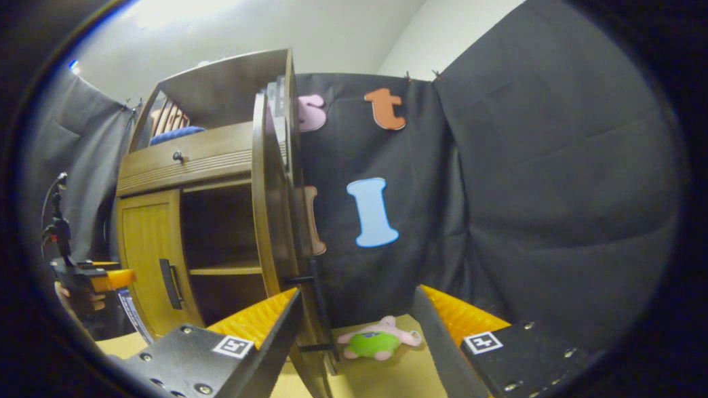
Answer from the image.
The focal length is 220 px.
### For this image, determine the depth of the plush toy. Answer in millimeters. Tell me briefly. Not visible? Then just say "missing".
Along the camera's viewing axis, the plush toy is 413 mm out.

